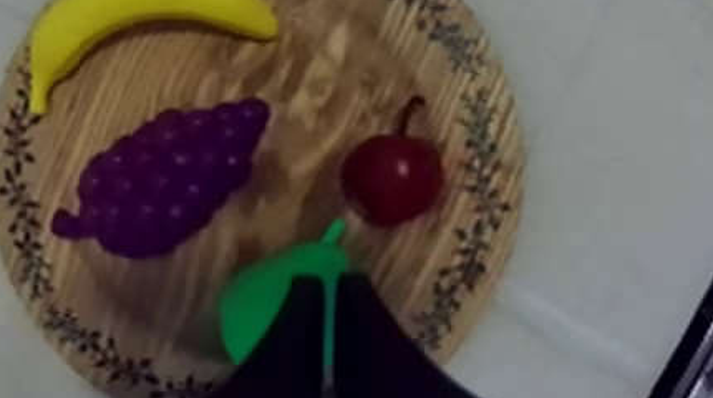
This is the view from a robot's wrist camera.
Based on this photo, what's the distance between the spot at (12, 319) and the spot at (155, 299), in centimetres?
Approximately 10.6cm.

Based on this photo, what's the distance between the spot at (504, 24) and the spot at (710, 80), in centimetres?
Approximately 15.4cm.

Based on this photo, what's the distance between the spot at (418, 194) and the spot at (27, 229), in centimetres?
Approximately 24.0cm.

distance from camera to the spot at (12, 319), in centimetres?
Approximately 37.4cm.

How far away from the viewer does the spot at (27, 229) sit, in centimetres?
Approximately 36.3cm.

